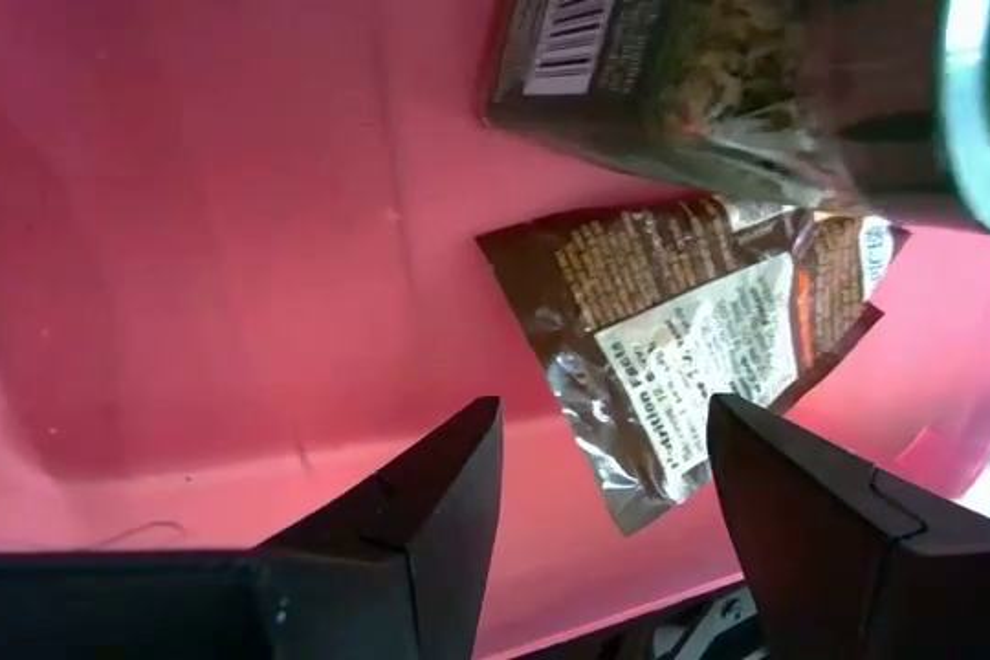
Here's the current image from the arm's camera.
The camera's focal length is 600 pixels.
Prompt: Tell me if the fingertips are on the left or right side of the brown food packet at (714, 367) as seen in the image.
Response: left

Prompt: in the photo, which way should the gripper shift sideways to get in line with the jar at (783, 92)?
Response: right

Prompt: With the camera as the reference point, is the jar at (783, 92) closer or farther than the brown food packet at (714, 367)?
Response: closer

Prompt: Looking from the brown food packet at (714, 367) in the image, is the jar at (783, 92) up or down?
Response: up

